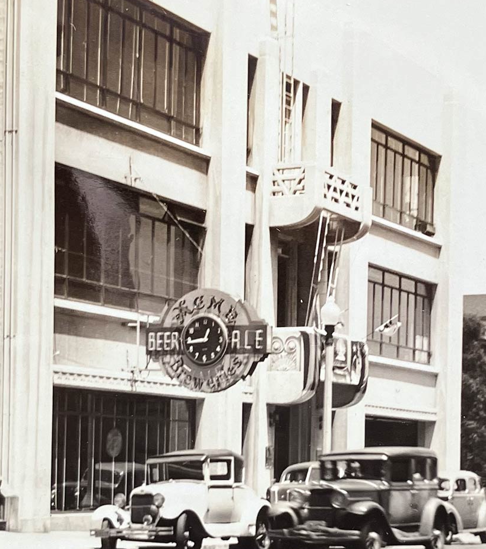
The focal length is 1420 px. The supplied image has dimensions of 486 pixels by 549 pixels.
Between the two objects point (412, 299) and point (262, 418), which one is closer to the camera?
point (262, 418)

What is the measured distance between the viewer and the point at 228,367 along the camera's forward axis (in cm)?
3266

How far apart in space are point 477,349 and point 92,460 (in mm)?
27578

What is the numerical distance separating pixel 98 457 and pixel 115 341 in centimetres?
263

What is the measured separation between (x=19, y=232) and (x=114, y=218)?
12.8 feet

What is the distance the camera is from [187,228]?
34371mm

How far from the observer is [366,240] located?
44.3 m

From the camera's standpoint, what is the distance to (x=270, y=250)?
124 feet

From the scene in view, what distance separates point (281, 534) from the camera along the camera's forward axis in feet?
72.8

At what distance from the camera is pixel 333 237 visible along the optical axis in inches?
1582

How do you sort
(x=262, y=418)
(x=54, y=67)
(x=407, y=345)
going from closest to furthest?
(x=54, y=67), (x=262, y=418), (x=407, y=345)

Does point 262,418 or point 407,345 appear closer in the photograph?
point 262,418

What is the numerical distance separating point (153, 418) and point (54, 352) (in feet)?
14.0

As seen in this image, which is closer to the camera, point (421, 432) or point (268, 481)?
point (268, 481)

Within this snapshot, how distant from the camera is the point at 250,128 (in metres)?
37.8

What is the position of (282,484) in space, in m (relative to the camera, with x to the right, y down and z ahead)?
(0.64, 3.44, 23.43)

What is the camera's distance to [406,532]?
23.0m

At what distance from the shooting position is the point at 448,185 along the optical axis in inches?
1984

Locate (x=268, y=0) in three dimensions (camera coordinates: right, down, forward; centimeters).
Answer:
(68, -728, 3777)

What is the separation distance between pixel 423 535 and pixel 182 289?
39.1 ft

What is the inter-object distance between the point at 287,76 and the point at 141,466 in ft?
43.1

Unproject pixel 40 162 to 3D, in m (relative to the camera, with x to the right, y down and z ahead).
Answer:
(-4.03, -2.24, 28.29)

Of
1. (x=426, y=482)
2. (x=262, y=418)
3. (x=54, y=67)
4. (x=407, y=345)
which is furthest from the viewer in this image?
(x=407, y=345)
